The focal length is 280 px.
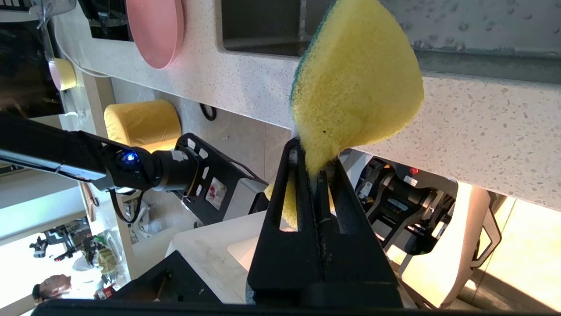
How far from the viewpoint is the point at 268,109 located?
437 mm

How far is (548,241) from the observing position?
950mm

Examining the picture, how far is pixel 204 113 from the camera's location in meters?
2.116

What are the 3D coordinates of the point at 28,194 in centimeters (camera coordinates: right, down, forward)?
(-244.6, 34.0, 271.5)

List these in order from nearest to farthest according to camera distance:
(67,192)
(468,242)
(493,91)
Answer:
(493,91) → (468,242) → (67,192)

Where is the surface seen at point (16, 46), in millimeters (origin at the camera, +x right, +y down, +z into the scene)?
(-1021, -436, 1085)

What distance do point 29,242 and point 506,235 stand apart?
525.2cm

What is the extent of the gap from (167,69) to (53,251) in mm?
4902

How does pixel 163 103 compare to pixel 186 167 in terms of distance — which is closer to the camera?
pixel 186 167

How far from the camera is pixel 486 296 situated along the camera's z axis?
1115 millimetres

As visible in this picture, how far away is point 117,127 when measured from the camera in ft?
6.831

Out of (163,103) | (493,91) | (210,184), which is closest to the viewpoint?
(493,91)

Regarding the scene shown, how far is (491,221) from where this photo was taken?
84.0cm

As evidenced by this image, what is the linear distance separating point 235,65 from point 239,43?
0.228 feet

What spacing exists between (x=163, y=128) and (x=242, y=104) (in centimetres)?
202.8

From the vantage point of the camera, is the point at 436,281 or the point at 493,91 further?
the point at 436,281

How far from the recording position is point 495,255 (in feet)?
3.492

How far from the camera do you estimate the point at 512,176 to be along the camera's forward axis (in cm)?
25.2

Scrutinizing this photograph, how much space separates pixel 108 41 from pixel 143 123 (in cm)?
152.2

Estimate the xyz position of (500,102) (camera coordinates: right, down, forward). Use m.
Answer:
(0.192, -0.050, 0.244)

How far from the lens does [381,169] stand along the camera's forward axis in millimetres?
1068

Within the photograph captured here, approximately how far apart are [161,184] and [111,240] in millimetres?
1155

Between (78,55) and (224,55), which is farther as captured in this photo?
(78,55)
